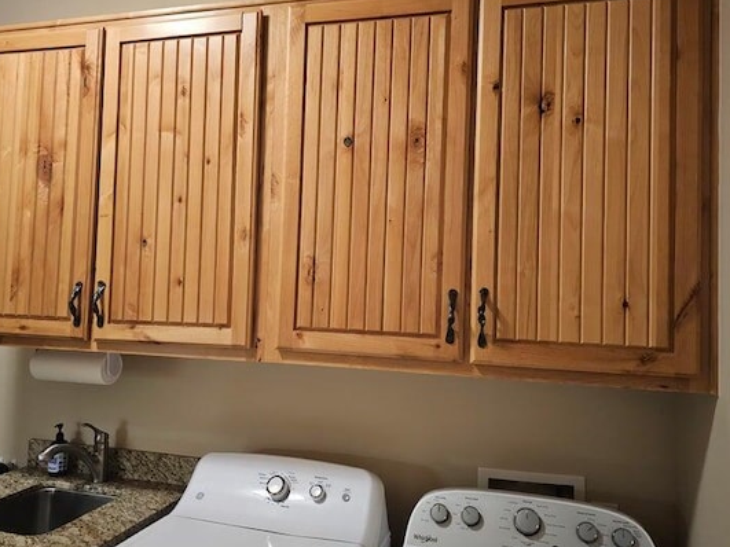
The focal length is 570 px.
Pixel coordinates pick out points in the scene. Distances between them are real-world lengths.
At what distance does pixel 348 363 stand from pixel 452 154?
1.88ft

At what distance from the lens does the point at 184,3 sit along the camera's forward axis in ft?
6.52

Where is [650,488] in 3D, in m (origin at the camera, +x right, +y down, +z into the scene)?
(0.78, 0.59, 1.57)

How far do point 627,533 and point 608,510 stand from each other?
0.21 ft

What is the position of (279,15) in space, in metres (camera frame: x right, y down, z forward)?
(-0.23, -0.69, 1.51)

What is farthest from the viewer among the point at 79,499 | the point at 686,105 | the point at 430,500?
the point at 79,499

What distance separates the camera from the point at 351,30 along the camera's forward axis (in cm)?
145

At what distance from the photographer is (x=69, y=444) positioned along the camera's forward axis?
195cm

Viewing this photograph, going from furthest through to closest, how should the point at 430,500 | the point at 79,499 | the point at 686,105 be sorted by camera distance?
the point at 79,499, the point at 430,500, the point at 686,105

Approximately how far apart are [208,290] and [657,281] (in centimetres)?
108

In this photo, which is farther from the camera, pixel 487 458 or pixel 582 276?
pixel 487 458

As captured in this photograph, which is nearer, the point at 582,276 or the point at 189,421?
the point at 582,276

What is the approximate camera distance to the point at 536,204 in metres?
1.31

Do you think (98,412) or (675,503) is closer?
(675,503)

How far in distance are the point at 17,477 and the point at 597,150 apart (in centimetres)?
207

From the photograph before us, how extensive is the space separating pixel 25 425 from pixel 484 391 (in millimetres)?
1694

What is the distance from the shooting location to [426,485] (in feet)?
5.62

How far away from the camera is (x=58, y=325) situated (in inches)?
63.6

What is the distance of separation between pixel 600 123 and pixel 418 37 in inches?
18.8

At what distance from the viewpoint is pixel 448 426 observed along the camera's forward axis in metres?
1.71

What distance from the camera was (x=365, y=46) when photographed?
1.43 metres

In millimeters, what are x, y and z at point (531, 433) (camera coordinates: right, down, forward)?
(480, 462, 1654)

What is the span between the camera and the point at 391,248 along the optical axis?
1.39 m
